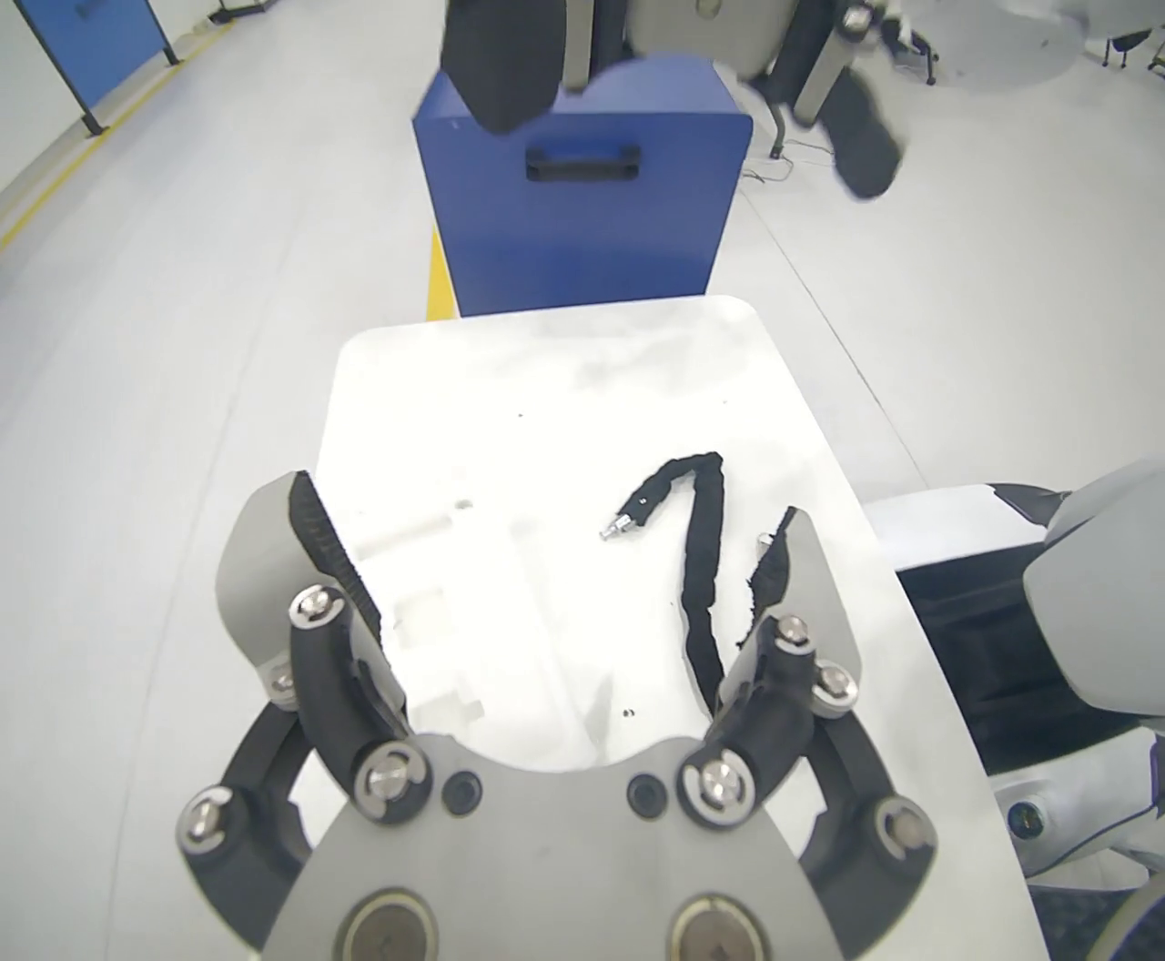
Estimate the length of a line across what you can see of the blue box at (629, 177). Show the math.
Actual span ≈ 40.7 cm
Opposite edges: (431, 196), (740, 168)
Span in the image = √((740 - 431)² + (196 - 168)²) = 310 px
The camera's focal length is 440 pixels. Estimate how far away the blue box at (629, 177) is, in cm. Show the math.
Distance from the camera = focal length × actual span / span in the image = 440 × 40.7 / 310 = 57.8 cm
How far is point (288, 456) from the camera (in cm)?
125.5
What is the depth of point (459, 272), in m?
0.67
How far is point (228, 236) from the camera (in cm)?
184.1
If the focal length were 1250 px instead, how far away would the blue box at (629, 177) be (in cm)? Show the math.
Distance from the camera = focal length × actual span / span in the image = 1250 × 40.7 / 310 = 164.1 cm
